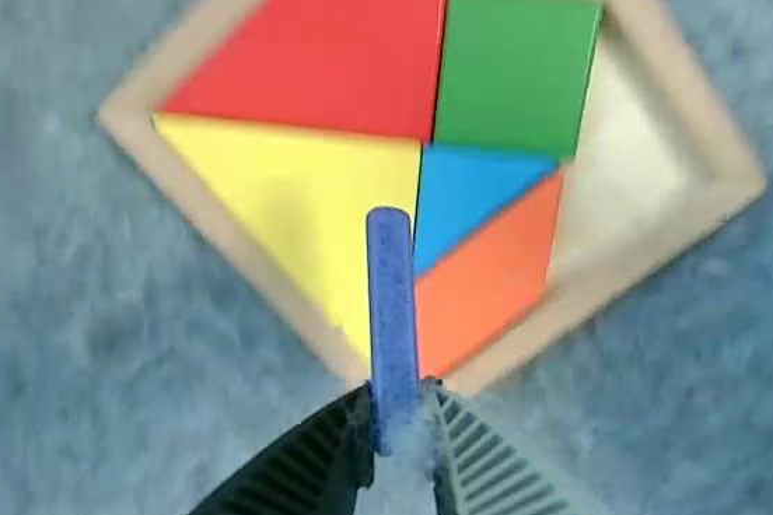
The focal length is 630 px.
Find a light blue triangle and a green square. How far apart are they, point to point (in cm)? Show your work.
Light blue triangle: at (469, 202), depth ≈ 16.2 cm
Green square: at (518, 67), depth ≈ 15.1 cm
Difference across the image ≈ 3.2 cm
Depth difference = 16.2 − 15.1 = 1.1 cm
Straight-line distance = √(difference across the image² + depth difference²) = √(3.2² + 1.1²) = 3.4 cm
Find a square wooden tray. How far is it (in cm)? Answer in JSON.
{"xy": [728, 186], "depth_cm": 15.9}
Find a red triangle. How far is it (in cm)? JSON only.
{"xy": [331, 53], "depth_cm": 15.3}
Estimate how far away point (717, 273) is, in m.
0.175
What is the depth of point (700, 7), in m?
0.153
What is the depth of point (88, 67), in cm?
16.5
